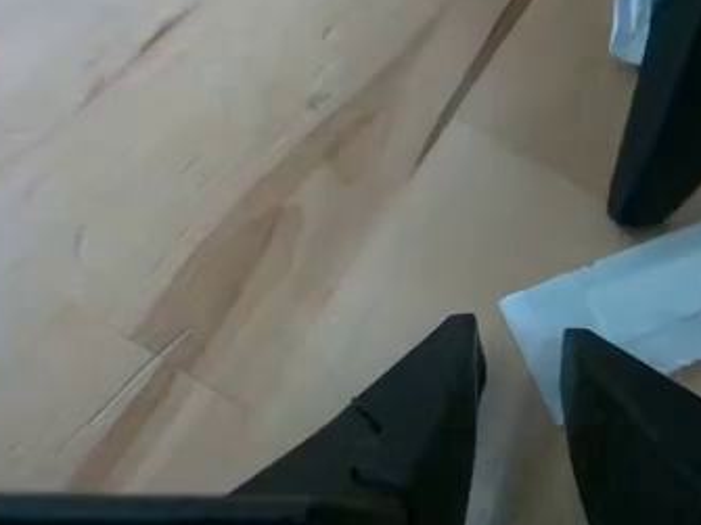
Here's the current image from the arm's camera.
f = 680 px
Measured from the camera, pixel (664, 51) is 10 cm away.
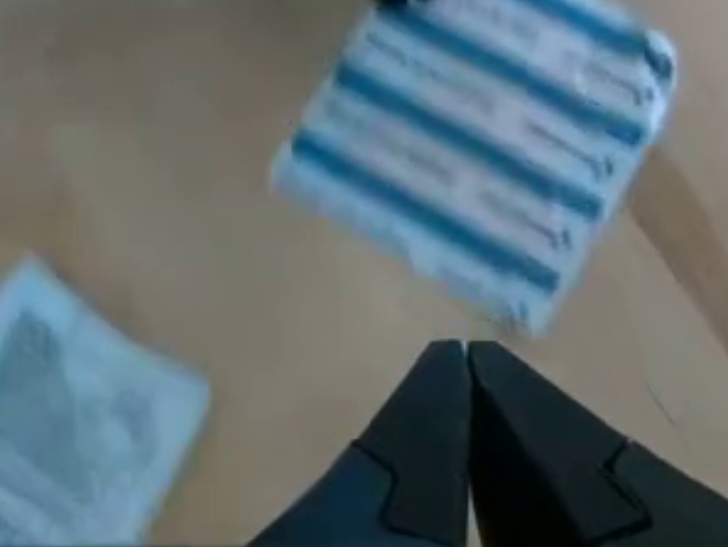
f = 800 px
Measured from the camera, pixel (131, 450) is 15 cm away.
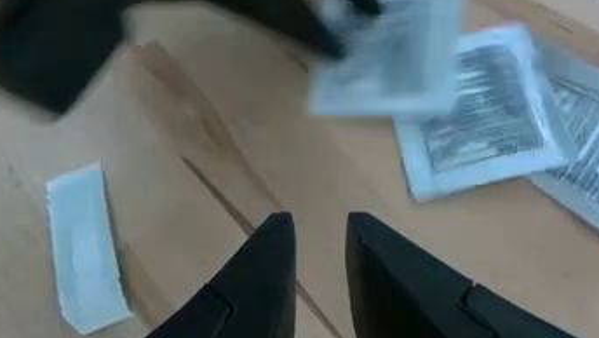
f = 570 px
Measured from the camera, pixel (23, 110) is 22 cm away.
